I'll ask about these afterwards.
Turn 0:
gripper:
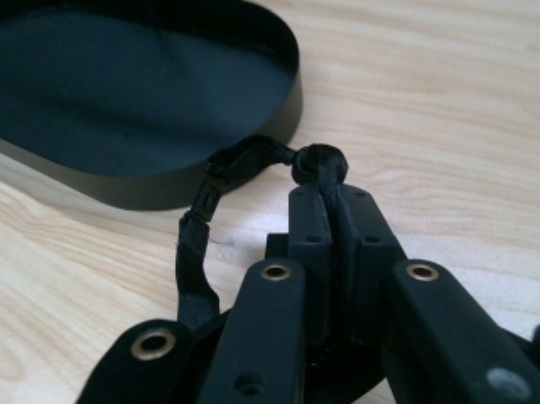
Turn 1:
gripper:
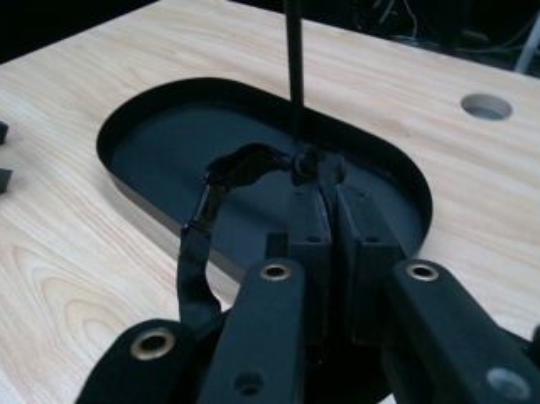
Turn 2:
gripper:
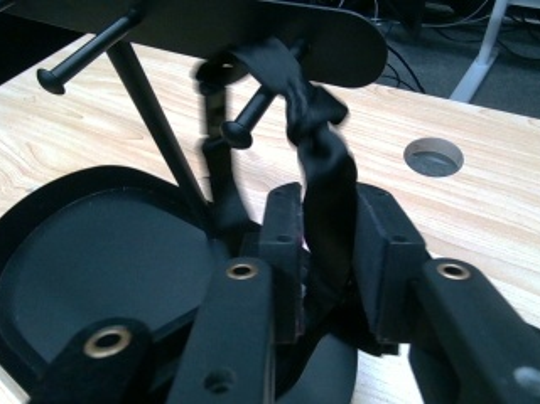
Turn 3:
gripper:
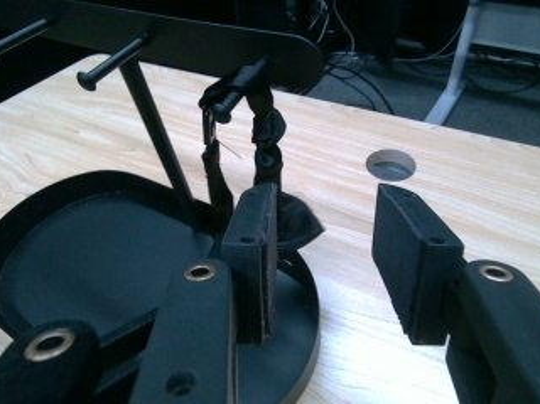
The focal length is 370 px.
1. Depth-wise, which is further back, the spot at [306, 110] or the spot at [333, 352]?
the spot at [306, 110]
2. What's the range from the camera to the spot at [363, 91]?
162.7 centimetres
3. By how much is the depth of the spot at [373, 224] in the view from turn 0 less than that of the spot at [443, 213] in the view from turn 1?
18.4 centimetres
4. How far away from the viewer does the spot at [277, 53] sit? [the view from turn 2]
9.3 centimetres
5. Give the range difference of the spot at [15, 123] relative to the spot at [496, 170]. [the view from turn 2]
16.0 centimetres
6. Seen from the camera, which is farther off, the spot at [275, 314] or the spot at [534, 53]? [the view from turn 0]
the spot at [534, 53]
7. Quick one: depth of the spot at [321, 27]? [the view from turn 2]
10.1 centimetres
